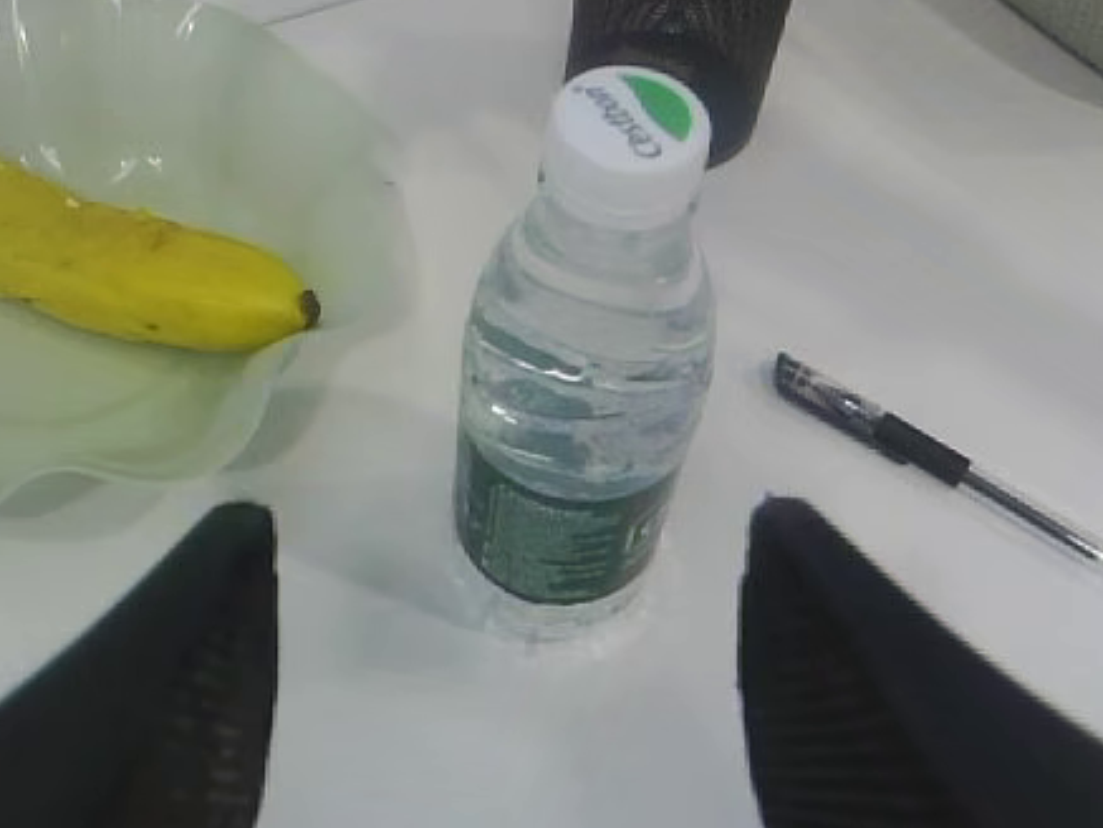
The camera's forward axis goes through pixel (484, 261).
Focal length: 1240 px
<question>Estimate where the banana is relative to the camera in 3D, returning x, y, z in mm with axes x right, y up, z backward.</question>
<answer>(-108, -4, -381)</answer>
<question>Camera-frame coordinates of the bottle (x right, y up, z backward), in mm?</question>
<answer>(21, -16, -262)</answer>
